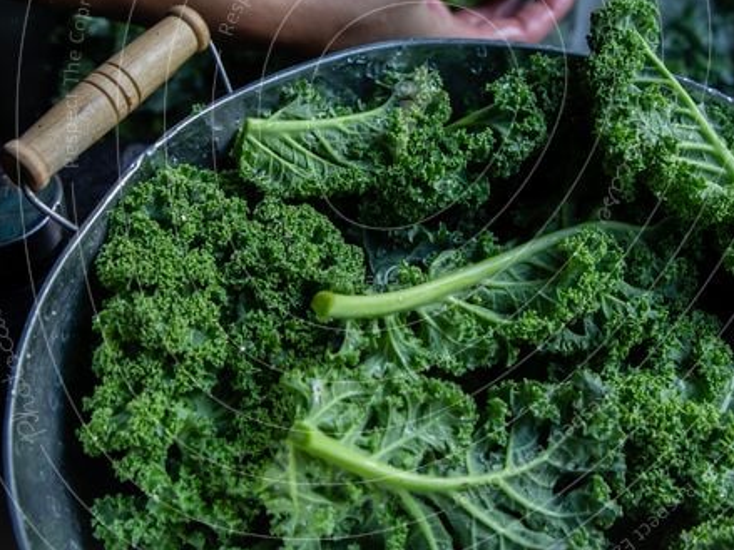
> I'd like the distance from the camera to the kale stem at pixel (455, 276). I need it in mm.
699mm
